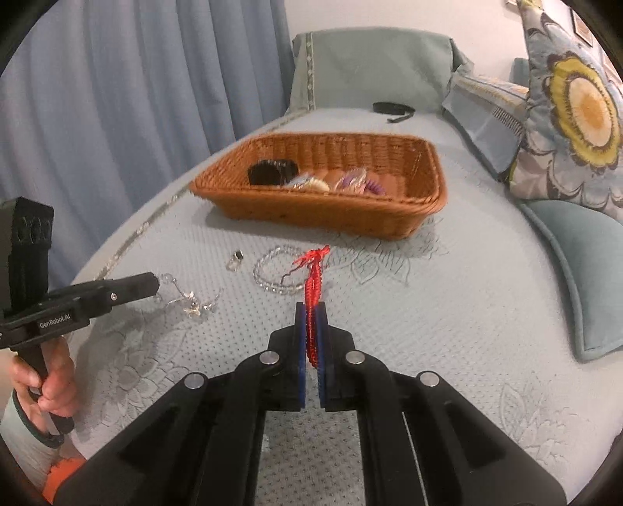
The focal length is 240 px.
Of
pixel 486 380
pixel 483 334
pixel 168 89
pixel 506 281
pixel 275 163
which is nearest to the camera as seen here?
pixel 486 380

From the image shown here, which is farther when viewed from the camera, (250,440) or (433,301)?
(433,301)

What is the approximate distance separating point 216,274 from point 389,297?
0.556 feet

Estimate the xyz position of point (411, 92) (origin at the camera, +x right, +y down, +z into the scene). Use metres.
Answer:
(0.451, -0.711, 0.820)

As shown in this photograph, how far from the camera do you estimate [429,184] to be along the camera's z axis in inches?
8.26

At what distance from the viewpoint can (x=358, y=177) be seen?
0.253 metres

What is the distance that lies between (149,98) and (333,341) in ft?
2.478

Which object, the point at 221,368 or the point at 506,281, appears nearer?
the point at 221,368

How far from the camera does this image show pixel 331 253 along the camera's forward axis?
236 millimetres

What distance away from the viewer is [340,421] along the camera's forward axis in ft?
0.414

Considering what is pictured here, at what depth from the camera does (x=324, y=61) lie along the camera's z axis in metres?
0.875

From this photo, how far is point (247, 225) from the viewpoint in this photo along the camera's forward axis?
0.949 ft

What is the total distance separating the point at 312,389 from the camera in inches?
5.70

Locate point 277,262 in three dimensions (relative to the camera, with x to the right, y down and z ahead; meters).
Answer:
(-0.032, 0.009, 0.235)

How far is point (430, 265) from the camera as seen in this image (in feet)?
0.691

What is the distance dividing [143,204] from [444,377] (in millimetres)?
715

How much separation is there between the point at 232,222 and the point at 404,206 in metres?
0.215
